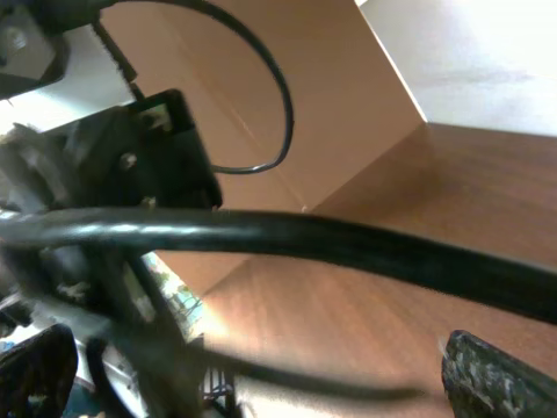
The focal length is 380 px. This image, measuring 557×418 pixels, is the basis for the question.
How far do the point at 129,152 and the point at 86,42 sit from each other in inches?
2.18

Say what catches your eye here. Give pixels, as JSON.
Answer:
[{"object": "single black strand", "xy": [383, 256]}]

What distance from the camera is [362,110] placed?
1.02m

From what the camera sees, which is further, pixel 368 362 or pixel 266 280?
pixel 266 280

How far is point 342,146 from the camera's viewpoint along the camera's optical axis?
1.03 meters

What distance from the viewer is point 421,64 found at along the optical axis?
89.7cm

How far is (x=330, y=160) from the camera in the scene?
3.399 ft

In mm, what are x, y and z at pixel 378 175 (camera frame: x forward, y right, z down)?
(993, 261, -86)

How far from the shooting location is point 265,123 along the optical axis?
3.171ft

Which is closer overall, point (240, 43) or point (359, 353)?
point (359, 353)

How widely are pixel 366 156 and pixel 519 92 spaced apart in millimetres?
414

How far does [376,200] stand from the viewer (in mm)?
905

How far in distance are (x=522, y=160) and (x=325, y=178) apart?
1.540 ft

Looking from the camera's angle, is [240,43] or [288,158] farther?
[288,158]

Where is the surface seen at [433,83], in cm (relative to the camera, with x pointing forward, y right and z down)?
(90.9, 36.9, -30.0)

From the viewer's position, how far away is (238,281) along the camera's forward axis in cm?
101.3

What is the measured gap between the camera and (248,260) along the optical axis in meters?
1.08

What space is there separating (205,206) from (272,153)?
0.81 m
